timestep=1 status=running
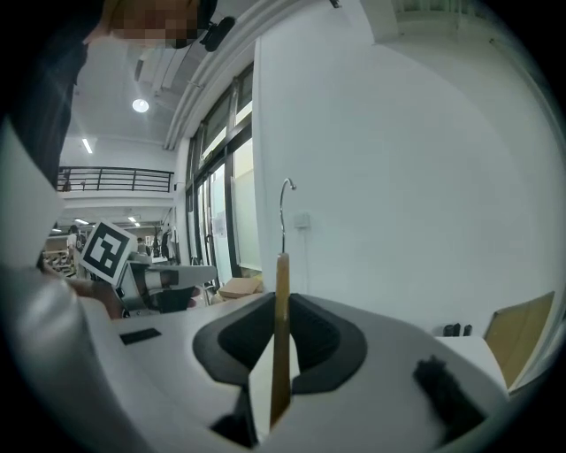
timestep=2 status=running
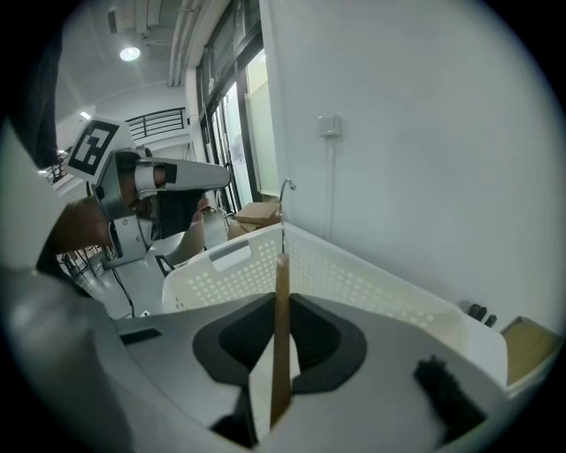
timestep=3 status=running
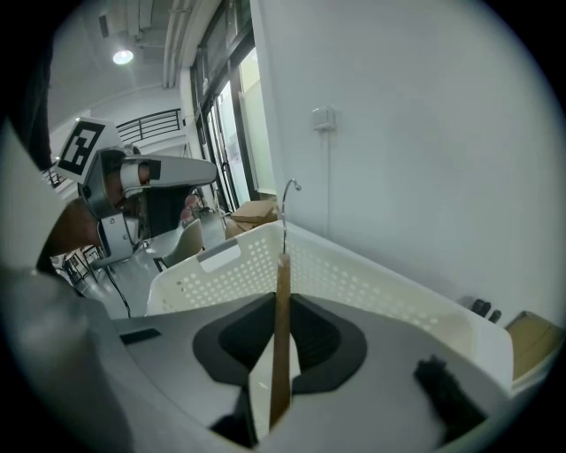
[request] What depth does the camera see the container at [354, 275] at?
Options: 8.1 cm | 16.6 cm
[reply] 16.6 cm
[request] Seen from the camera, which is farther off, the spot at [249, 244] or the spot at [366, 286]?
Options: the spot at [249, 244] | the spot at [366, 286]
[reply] the spot at [249, 244]
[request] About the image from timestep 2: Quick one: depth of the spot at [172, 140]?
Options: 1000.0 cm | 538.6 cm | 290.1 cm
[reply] 290.1 cm
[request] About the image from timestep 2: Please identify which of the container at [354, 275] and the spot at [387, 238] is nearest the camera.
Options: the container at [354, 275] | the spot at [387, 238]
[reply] the container at [354, 275]
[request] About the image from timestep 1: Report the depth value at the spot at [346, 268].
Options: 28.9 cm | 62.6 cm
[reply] 62.6 cm
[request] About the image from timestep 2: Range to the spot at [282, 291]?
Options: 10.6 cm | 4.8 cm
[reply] 10.6 cm
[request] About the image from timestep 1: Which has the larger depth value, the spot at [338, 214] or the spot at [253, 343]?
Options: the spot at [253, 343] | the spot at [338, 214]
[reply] the spot at [338, 214]
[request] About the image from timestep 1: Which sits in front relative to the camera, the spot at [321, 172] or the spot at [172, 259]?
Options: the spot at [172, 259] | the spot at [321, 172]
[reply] the spot at [321, 172]
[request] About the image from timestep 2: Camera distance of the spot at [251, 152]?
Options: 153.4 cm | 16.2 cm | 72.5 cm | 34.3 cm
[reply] 153.4 cm
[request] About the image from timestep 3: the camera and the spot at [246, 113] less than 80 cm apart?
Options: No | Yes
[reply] No
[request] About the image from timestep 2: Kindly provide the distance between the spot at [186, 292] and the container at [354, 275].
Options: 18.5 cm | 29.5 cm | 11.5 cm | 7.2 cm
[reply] 29.5 cm
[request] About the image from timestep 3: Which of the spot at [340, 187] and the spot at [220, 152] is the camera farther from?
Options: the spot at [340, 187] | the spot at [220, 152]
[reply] the spot at [220, 152]
